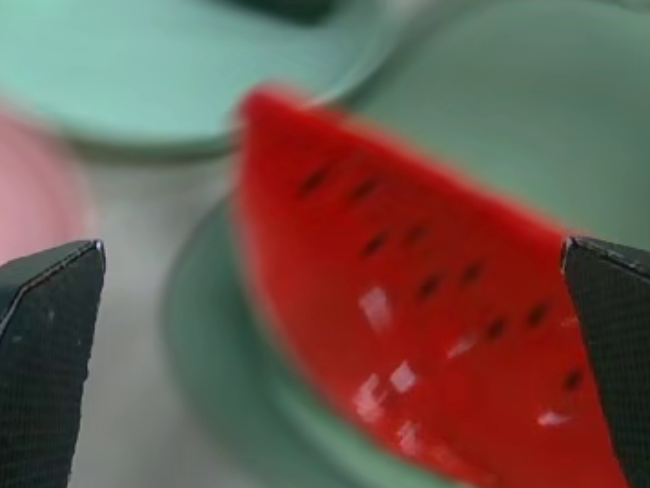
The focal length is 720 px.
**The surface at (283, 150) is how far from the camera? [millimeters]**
181 millimetres

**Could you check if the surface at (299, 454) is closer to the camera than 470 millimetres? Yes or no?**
Yes

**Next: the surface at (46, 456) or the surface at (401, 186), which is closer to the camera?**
The surface at (46, 456)

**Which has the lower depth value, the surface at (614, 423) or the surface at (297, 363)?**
The surface at (614, 423)

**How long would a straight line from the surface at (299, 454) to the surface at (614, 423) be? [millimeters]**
121 millimetres

